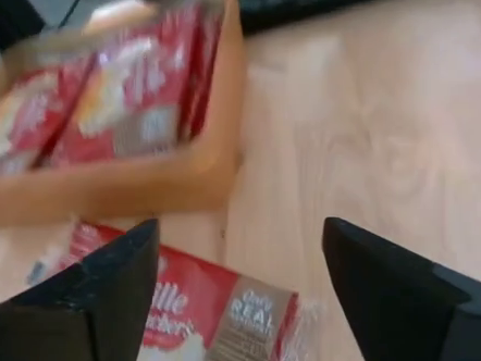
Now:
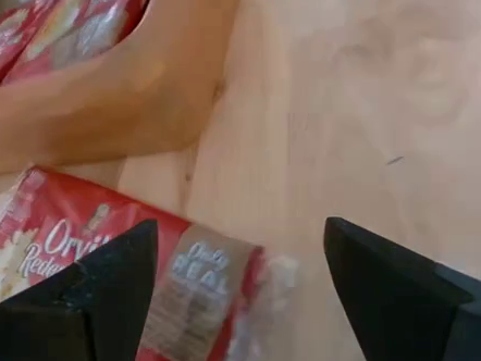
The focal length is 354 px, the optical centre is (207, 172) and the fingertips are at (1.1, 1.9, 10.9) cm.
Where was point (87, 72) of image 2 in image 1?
[165, 162]
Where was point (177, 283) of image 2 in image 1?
[236, 320]
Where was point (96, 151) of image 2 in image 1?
[138, 209]
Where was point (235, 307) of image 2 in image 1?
[281, 337]
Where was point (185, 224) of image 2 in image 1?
[236, 276]
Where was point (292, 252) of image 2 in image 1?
[314, 293]
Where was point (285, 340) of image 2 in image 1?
[315, 358]
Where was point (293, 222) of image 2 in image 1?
[312, 271]
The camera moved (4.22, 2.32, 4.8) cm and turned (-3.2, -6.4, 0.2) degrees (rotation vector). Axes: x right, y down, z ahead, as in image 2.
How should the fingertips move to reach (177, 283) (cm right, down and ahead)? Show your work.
In image 1: (236, 320)
Lens distortion: small
With the camera's turn undone = (236, 320) rotated by (3.2, 6.4, -0.2) degrees = (276, 299)
Parallax in x = 276 - 177 = 99 px
Pixels from centre = 276 - 207 = 69 px
Depth = (focal length × move right - pixels from centre × move ahead) / parallax = (354 × 4.22 - 69 × 4.8) / 99 = (1493.88 - 331.2) / 99 = 1162.68 / 99 = 11.7 cm
Right of the camera = (x - centre x) × depth / focal length = (177 - 207) × 11.7 / 354 = -1.0 cm
Down from the camera = (y - centre y) × depth / focal length = (283 - 172) × 11.7 / 354 = 3.7 cm
From the fingertips = (right, down, depth) - fingertips = (-1.0, 3.7, 11.7) - (1.1, 1.9, 10.9) = (-2.1, 1.8, 0.8) cm
Between the fingers? no
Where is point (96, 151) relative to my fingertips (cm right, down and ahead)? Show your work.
In image 1: (138, 209)
Lens distortion: small
With the camera's turn undone = (138, 209) rotated by (3.2, 6.4, -0.2) degrees = (179, 189)
Parallax in x = 179 - 96 = 83 px
Pixels from centre = 179 - 207 = -28 px
Depth = (focal length × move right - pixels from centre × move ahead) / parallax = (354 × 4.22 - (-28) × 4.8) / 83 = (1493.88 - (-134.4)) / 83 = 1628.28 / 83 = 19.6 cm
Right of the camera = (x - centre x) × depth / focal length = (96 - 207) × 19.6 / 354 = -6.1 cm
Down from the camera = (y - centre y) × depth / focal length = (151 - 172) × 19.6 / 354 = -1.2 cm
From the fingertips = (right, down, depth) - fingertips = (-6.1, -1.2, 19.6) - (1.1, 1.9, 10.9) = (-7.2, -3.1, 8.7) cm
Between the fingers? no
